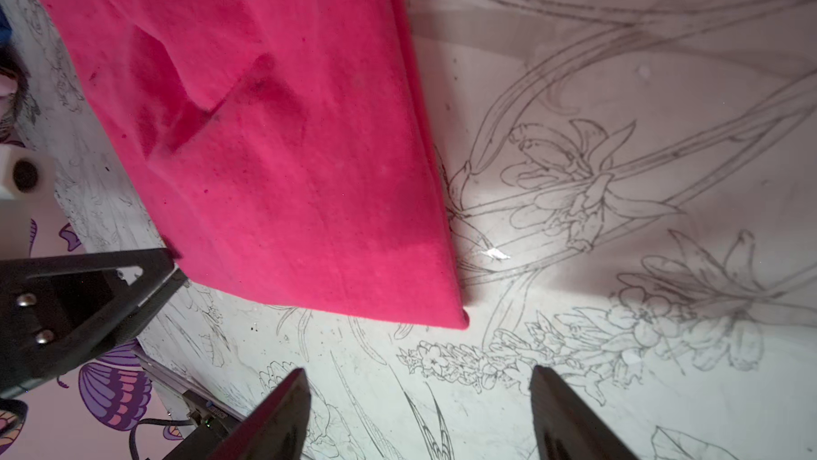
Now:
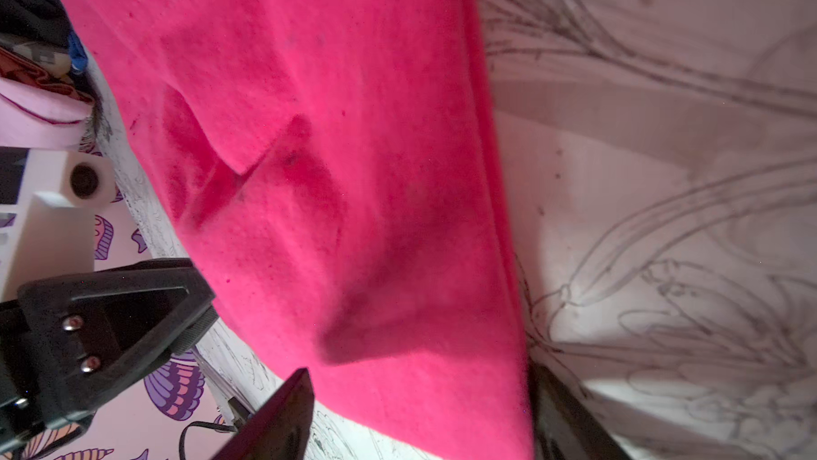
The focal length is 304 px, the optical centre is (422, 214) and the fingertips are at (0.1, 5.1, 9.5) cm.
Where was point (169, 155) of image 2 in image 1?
[137, 97]
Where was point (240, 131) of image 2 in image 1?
[210, 68]
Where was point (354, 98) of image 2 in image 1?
[312, 25]
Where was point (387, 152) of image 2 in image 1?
[337, 57]
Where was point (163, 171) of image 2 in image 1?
[130, 113]
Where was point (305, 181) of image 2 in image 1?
[273, 98]
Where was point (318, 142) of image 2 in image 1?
[282, 69]
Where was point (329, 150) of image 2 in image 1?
[292, 72]
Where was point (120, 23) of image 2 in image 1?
out of view
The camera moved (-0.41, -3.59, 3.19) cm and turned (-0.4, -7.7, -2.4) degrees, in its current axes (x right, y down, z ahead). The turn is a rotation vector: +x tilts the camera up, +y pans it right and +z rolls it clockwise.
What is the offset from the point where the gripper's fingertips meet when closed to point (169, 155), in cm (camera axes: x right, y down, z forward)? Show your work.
Same point in image 1: (137, 97)
Lens distortion: small, but non-square pixels can throw off triangulation
Depth ≈ 13.2 cm
Right of the camera ≈ -11.0 cm
Down from the camera ≈ -2.4 cm
From the fingertips = (right, down, depth) - fingertips = (-11.0, -2.4, 13.2) - (0.1, 5.1, 9.5) = (-11.1, -7.5, 3.7) cm
Between the fingers? no
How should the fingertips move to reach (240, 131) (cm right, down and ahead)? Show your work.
Same point in image 1: (210, 68)
Lens distortion: small, but non-square pixels can throw off triangulation
Depth ≈ 10.3 cm
Right of the camera ≈ -6.2 cm
Down from the camera ≈ -2.6 cm
From the fingertips = (right, down, depth) - fingertips = (-6.2, -2.6, 10.3) - (0.1, 5.1, 9.5) = (-6.3, -7.7, 0.8) cm
Between the fingers? no
